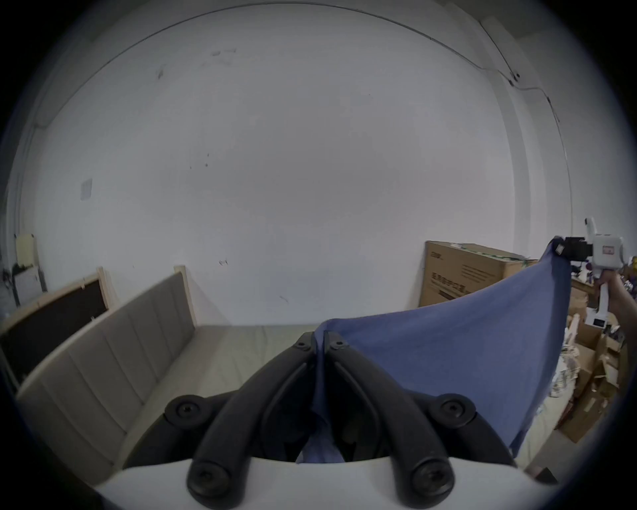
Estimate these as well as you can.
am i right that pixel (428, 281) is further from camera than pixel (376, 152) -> Yes
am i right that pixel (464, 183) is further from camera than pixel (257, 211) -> Yes
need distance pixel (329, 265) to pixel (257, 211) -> ~48.7 cm
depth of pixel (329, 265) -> About 104.5 cm.
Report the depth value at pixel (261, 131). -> The camera is 84.7 cm from pixel (261, 131).
